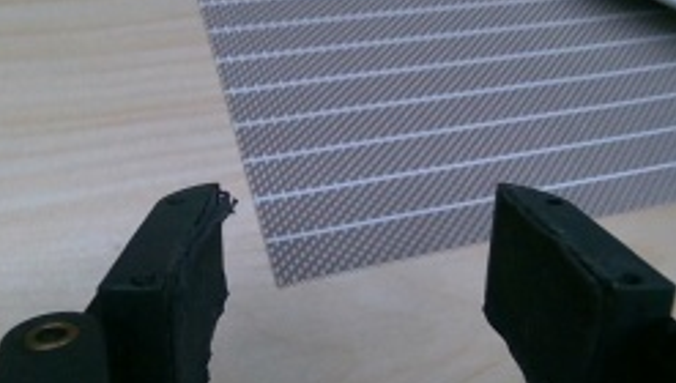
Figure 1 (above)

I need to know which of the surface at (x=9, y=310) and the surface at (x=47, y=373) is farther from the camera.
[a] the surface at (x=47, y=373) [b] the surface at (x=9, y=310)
[b]
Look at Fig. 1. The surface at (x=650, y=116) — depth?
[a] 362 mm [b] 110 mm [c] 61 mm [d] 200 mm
[d]
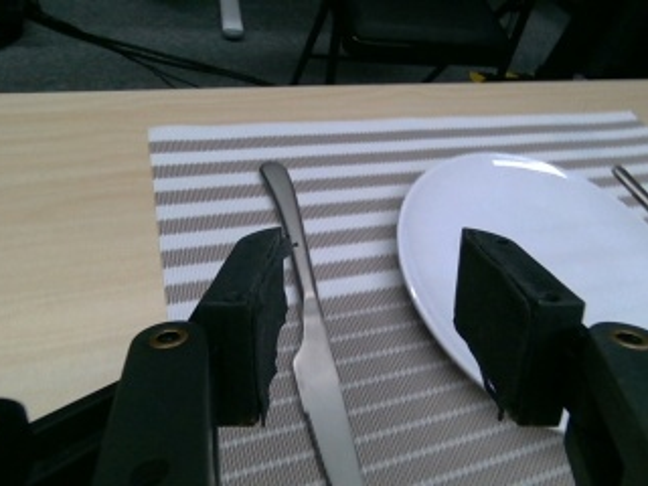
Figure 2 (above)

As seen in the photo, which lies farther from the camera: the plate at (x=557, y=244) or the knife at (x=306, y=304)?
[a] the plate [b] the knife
[a]
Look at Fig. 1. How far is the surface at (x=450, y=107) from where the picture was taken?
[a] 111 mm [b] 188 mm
[b]
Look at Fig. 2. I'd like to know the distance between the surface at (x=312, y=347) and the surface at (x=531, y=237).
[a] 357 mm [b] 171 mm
[b]
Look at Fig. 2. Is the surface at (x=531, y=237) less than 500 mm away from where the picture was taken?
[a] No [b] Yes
[b]
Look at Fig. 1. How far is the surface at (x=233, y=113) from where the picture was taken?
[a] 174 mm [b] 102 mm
[a]
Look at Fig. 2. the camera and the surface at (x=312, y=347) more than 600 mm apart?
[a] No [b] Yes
[a]
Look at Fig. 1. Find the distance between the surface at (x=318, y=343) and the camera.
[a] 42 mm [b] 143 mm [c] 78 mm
[b]
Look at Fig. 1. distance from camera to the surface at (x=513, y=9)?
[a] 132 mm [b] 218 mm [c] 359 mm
[b]
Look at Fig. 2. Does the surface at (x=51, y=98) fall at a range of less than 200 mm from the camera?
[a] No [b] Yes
[a]
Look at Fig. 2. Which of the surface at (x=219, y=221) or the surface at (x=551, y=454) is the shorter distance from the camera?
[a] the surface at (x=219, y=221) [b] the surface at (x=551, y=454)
[b]
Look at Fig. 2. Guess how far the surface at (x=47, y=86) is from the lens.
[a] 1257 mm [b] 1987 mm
[a]
